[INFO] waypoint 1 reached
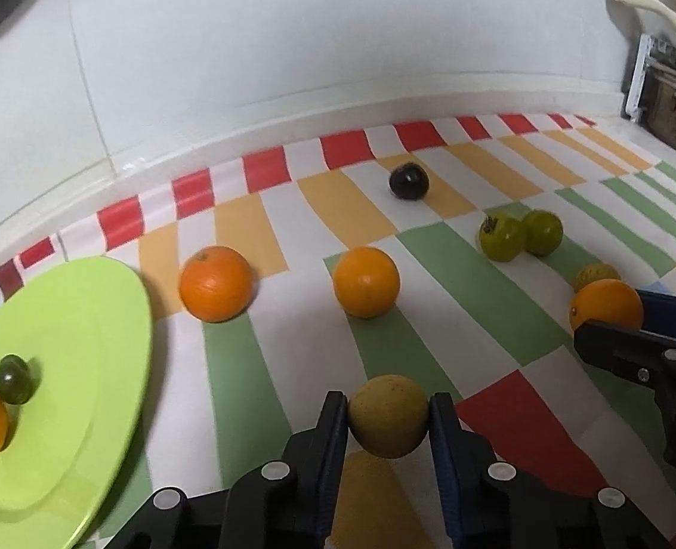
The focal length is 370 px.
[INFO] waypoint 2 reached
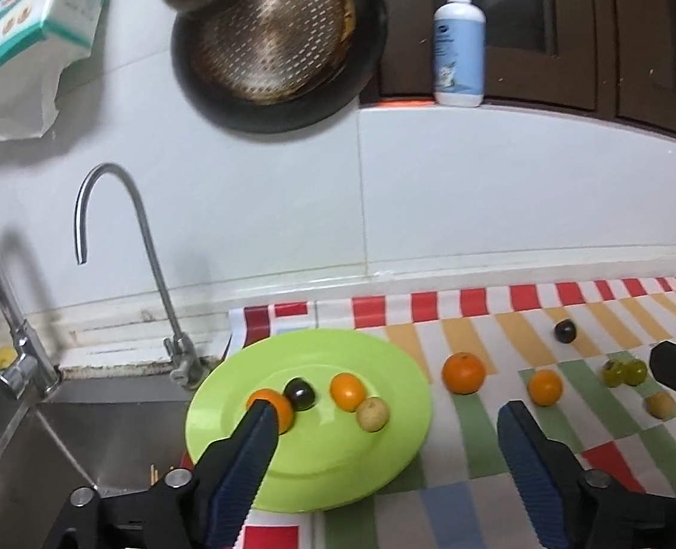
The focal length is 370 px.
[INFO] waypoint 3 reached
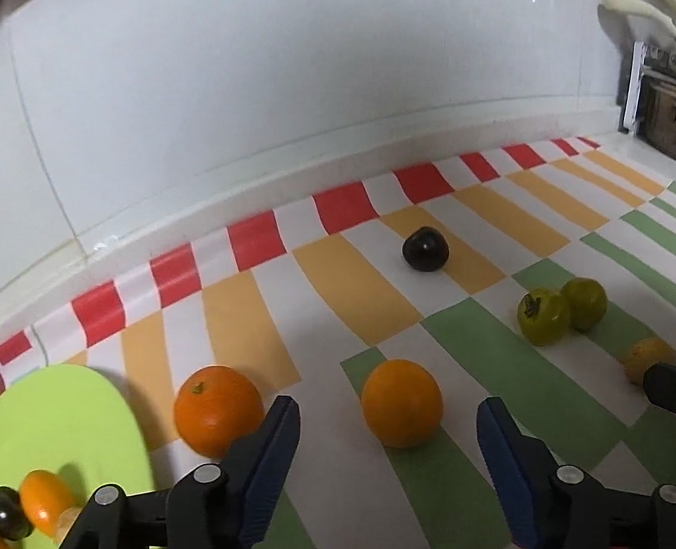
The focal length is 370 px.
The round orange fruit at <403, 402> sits 128 mm from the camera.
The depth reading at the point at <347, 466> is 135 mm.
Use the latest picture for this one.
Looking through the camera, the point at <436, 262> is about 216 mm away.
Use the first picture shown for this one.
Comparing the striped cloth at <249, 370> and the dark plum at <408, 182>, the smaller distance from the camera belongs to the striped cloth.
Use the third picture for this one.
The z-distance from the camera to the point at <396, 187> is 301 mm.
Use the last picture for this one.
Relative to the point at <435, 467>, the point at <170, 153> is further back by 108 mm.
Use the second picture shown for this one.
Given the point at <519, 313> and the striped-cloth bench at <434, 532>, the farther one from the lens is the point at <519, 313>.
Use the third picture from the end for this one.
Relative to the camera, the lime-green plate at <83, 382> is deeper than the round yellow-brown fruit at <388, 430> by 59 mm.
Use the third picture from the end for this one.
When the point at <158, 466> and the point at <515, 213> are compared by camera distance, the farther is the point at <515, 213>.
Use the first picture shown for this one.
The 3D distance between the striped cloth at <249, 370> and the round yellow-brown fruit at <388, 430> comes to 83 mm.
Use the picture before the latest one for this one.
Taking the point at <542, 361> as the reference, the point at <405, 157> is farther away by 62 mm.
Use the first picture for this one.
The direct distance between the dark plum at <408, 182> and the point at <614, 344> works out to 175 mm.
